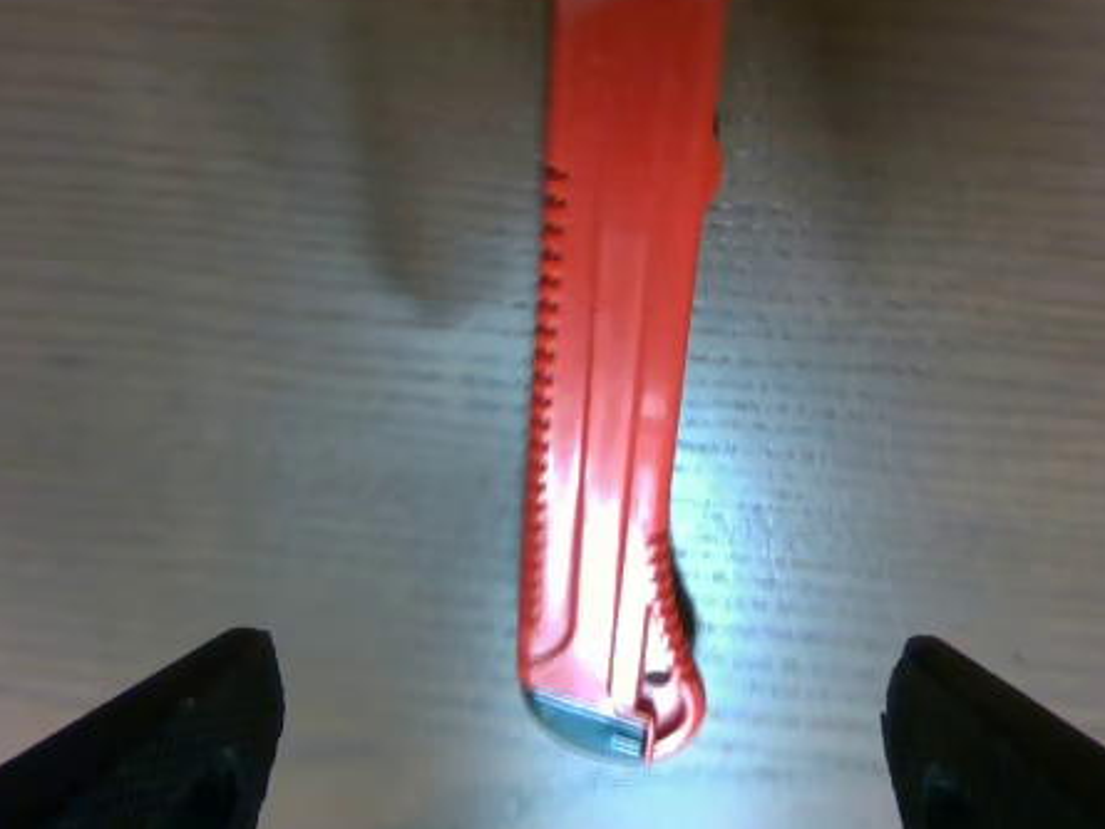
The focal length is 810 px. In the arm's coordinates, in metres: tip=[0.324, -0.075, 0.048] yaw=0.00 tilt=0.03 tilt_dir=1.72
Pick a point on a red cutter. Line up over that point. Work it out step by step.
Red cutter: at (609, 673)
Where the gripper would land: (576, 472)
Offset right in the picture: about 0.007 m
Offset up in the picture: about -0.043 m
Picture right, in the arm's axes = (cos(yaw), sin(yaw)) = (cos(0.00), sin(0.00)) = (1.000, 0.000)
Picture up, in the arm's axes = (-sin(yaw), cos(yaw)) = (0.000, 1.000)
Move = offset right * picture right + offset up * picture up = 0.007 * (1.000, 0.000) + (-0.043) * (0.000, 1.000) = (0.007, -0.043) m
Goal = tip + move = (0.324, -0.075) + (0.007, -0.043) = (0.331, -0.118) m
Distance to move = sqrt(0.007^2 + (-0.043)^2) = 0.044 m
Lined up before the move (within 0.02 m)? 0.044 >= 0.02, so no
